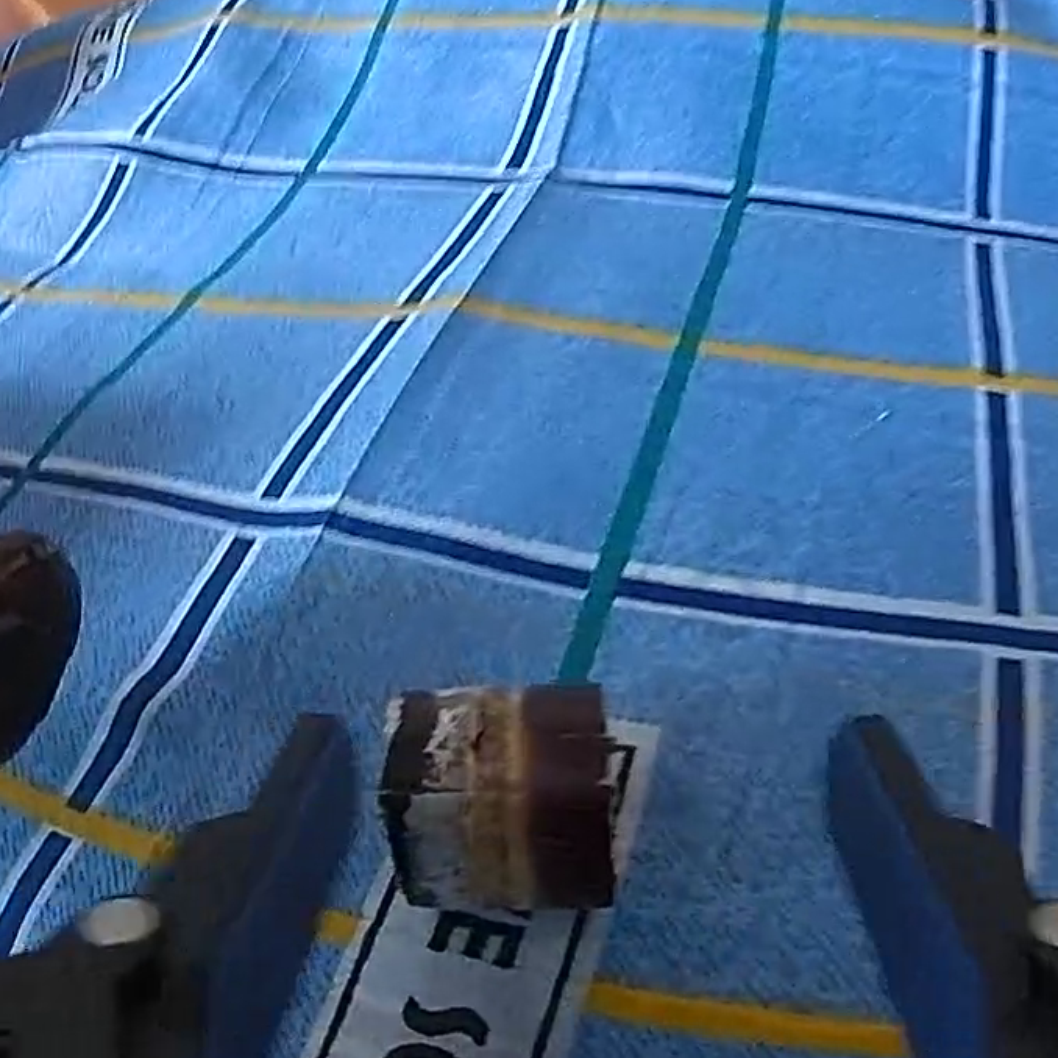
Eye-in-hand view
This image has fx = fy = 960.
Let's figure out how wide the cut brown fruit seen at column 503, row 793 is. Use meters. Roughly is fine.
0.03 m
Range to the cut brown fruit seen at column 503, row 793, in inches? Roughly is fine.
5 in
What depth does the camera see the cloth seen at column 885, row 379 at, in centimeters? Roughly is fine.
22 cm
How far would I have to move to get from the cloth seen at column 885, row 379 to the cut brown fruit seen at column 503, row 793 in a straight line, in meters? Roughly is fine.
0.15 m
